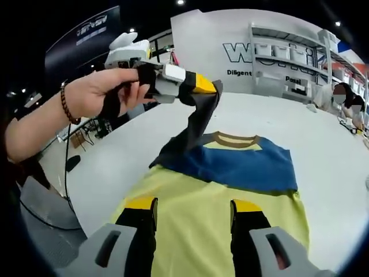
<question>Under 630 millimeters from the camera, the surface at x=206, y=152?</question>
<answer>yes</answer>
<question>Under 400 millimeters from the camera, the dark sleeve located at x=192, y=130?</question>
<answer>yes</answer>
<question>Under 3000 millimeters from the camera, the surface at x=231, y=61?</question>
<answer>yes</answer>
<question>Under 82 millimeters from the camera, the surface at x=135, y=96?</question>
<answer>no</answer>
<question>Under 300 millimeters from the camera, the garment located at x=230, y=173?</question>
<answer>yes</answer>
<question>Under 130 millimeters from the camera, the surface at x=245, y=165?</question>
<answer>no</answer>
